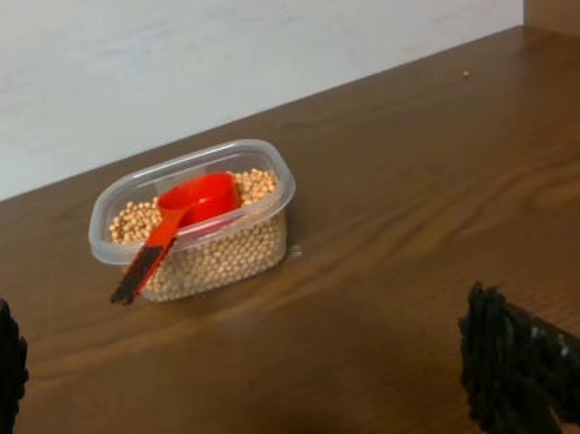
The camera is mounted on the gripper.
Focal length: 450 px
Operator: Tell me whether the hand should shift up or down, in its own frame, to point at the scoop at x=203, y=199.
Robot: down
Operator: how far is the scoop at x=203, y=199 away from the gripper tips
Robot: 240 millimetres
